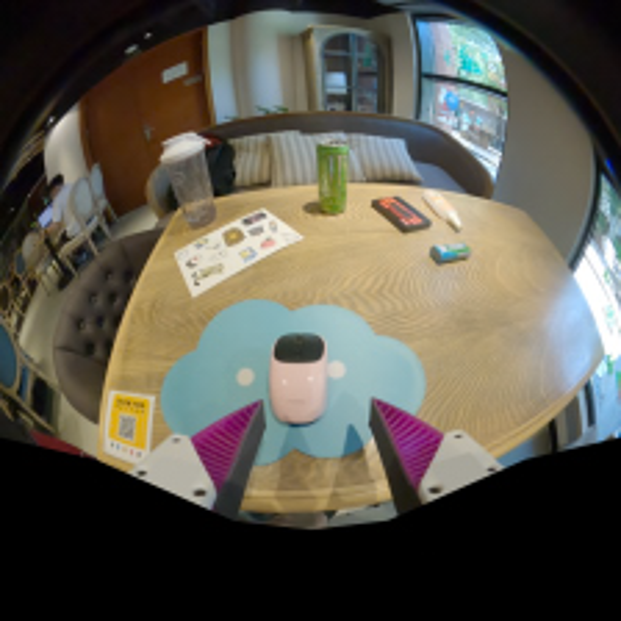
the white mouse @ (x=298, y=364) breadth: 5.5 cm
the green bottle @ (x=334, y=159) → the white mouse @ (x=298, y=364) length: 35.1 cm
